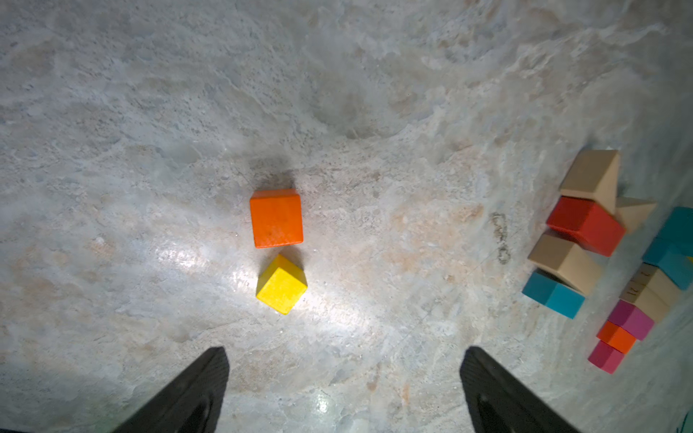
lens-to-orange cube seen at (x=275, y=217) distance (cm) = 14.4
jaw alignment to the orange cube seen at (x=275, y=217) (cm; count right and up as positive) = -3.9, 2.5
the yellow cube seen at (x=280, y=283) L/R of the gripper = left
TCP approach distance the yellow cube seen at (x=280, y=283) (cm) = 6.3
